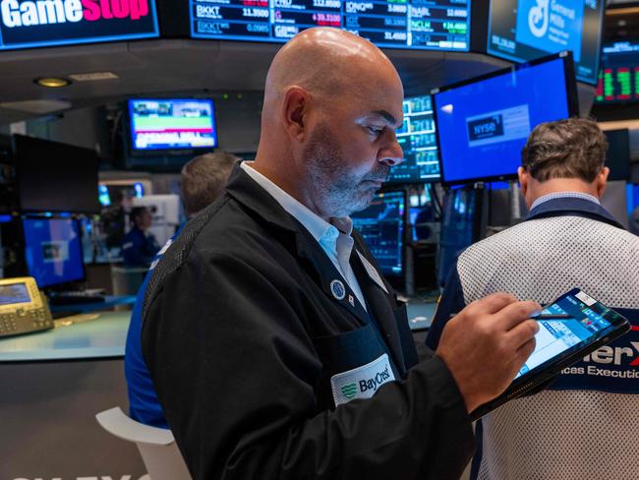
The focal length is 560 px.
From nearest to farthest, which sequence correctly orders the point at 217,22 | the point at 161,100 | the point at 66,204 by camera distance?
the point at 217,22
the point at 66,204
the point at 161,100

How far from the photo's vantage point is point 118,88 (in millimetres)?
3330

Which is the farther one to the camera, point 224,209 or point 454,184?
point 454,184

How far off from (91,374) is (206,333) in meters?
1.84

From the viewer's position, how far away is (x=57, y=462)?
233cm

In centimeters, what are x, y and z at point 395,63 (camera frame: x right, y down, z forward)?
(41, -95, 305)

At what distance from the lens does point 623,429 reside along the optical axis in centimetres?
136

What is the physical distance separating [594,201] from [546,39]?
7.29 ft

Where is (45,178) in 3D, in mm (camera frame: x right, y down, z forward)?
(-1577, -354, 3254)

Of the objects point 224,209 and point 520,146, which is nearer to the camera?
point 224,209

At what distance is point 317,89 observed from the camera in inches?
34.1

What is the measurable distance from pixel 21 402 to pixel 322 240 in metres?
1.96

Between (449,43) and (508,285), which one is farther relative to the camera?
(449,43)

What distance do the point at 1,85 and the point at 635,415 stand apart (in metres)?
3.31

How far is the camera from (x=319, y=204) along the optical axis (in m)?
0.93

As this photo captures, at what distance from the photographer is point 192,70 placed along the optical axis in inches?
116

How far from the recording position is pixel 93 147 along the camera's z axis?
7605mm

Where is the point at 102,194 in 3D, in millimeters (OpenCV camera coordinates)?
(-3301, -696, 8602)

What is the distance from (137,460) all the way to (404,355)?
1.68 metres

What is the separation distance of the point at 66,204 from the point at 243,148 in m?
3.79

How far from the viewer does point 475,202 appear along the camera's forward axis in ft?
7.71

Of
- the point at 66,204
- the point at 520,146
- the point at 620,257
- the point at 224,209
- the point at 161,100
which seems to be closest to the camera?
the point at 224,209

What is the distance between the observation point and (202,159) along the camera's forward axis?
223 centimetres
